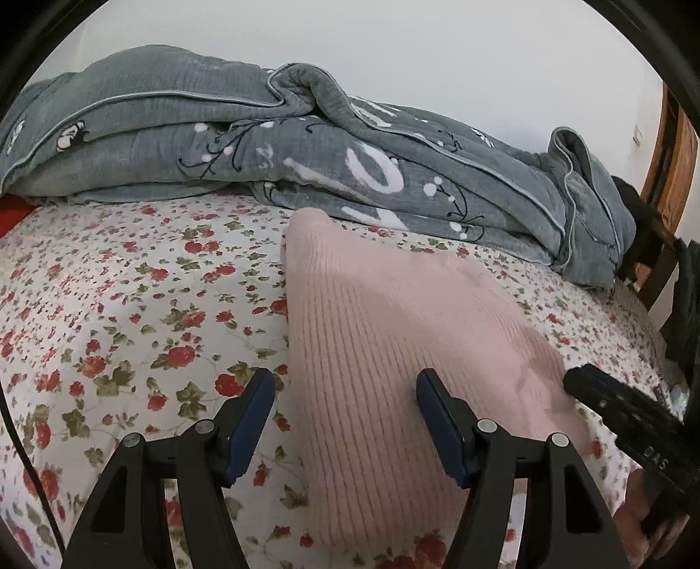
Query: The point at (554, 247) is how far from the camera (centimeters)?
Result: About 44.3 cm.
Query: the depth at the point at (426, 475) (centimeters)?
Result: About 9.1 cm.
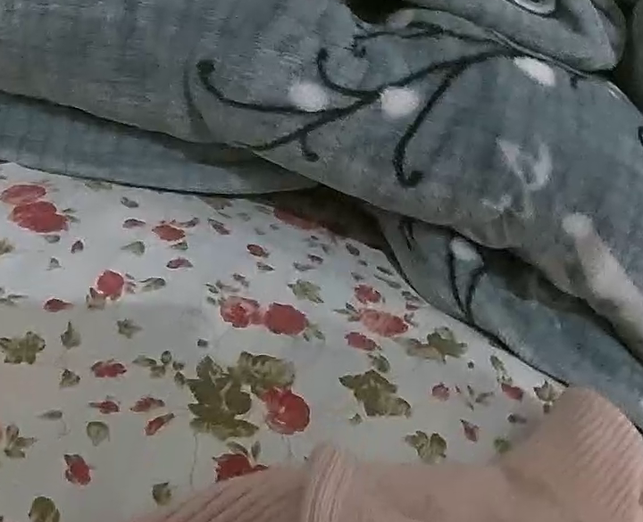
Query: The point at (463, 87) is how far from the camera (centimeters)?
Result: About 21.2 cm.
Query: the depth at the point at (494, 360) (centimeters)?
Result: About 24.5 cm.
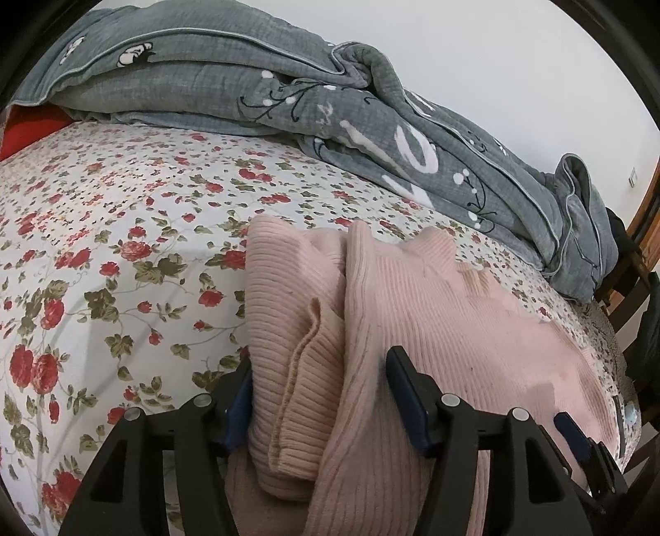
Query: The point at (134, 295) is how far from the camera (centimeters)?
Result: About 11.4 cm.
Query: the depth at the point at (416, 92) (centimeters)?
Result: About 51.6 cm.
